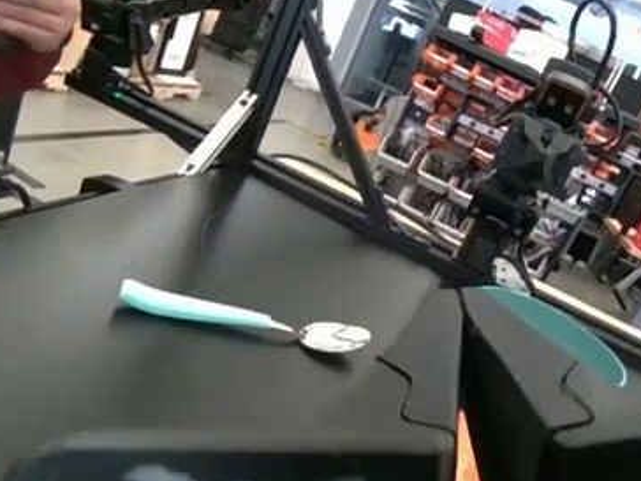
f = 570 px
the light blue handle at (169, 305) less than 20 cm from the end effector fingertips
No
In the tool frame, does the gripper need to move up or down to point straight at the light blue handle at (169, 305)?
Down
